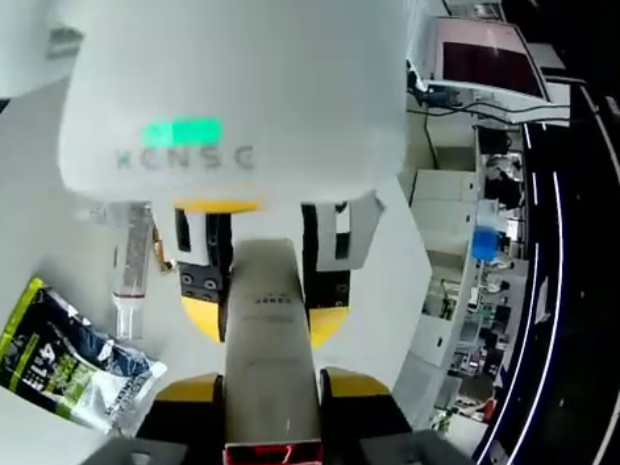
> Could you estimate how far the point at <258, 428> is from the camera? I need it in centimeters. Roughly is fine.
8 cm
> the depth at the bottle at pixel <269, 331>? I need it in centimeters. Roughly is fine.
11 cm
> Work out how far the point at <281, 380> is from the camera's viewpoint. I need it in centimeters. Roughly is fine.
9 cm
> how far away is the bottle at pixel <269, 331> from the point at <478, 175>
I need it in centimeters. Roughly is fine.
305 cm
